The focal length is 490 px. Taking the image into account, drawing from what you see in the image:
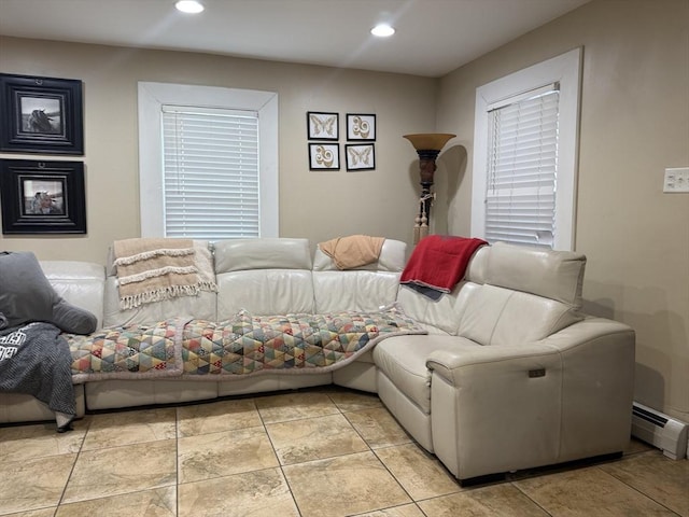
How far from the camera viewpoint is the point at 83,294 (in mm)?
3244

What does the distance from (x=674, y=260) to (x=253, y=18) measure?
2.78m

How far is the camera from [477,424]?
207cm

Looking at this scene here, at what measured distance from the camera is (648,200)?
2.54m

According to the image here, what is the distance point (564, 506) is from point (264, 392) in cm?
186

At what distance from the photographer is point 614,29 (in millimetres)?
2705

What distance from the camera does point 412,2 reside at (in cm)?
284

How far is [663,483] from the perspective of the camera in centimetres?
215

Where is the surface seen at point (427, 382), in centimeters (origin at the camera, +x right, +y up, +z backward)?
(40, -59, -231)

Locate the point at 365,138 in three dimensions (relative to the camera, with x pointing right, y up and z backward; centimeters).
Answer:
(19, 106, -430)

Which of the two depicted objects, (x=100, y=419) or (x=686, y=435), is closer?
(x=686, y=435)

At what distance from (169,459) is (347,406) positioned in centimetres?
108

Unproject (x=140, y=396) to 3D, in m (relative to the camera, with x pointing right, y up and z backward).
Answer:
(-1.20, -0.81, -2.86)

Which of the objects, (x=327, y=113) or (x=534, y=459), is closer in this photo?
(x=534, y=459)

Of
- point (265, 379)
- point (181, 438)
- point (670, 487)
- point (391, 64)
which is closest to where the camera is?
point (670, 487)

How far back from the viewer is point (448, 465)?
2150 millimetres

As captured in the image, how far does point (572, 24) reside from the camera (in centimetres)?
298

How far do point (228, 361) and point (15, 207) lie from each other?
80.3 inches

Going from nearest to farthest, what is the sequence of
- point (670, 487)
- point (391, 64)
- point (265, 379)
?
1. point (670, 487)
2. point (265, 379)
3. point (391, 64)

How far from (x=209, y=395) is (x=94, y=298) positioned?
1.06 metres

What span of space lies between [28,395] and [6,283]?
70 centimetres

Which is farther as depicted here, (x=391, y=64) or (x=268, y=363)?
(x=391, y=64)

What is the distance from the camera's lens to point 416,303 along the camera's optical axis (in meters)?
3.52
